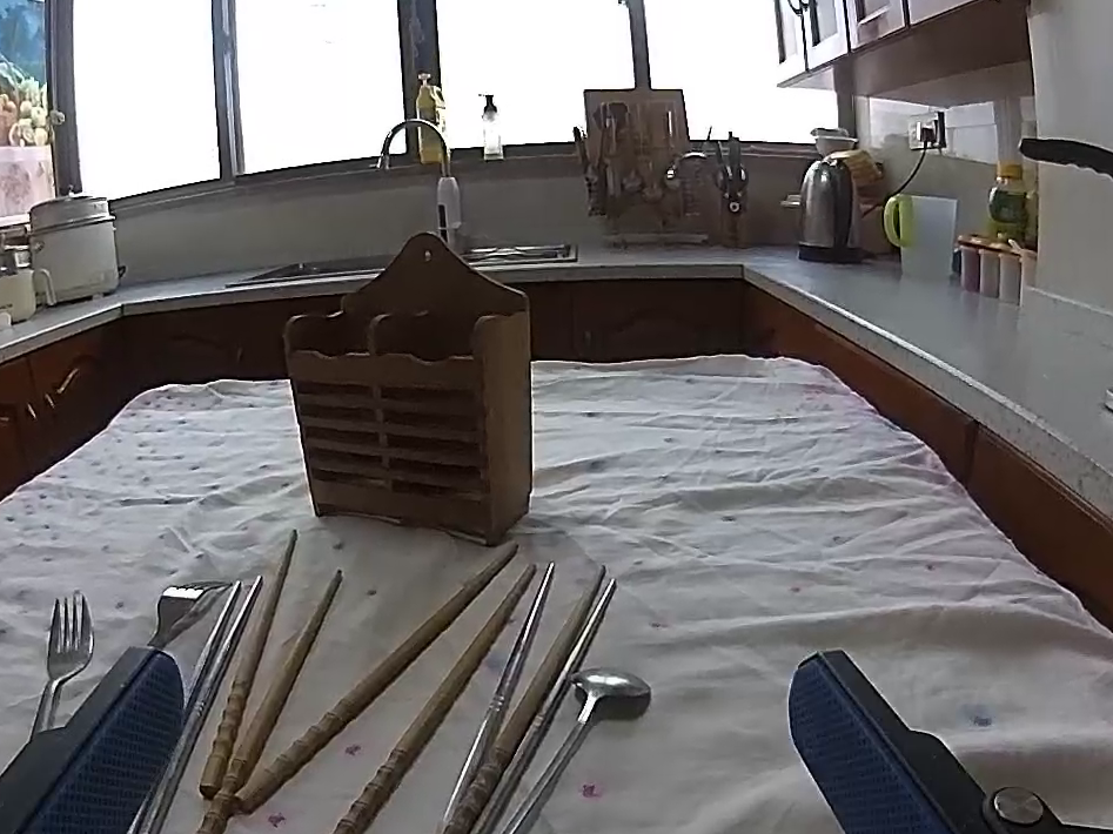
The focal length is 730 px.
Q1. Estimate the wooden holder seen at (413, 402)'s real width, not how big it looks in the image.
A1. roughly 15.9 cm

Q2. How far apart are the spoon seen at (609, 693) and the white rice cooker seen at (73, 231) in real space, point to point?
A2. Estimated: 200.5 cm.

